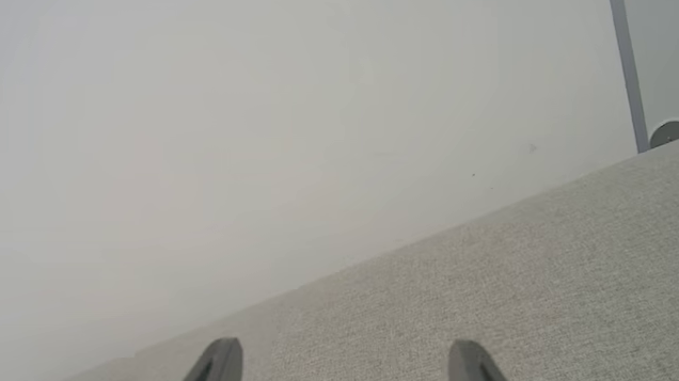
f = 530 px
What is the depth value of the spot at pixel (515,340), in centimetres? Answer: The spot at pixel (515,340) sits about 26.4 centimetres away.
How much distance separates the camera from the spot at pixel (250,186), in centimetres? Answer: It's about 61.0 centimetres away.
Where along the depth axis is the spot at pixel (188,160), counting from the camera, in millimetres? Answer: The depth is 601 millimetres.
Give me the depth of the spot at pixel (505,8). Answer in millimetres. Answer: Roughly 553 millimetres.
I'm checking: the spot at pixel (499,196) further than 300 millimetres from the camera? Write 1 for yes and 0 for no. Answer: 1
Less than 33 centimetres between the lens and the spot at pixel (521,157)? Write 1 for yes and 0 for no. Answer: 0
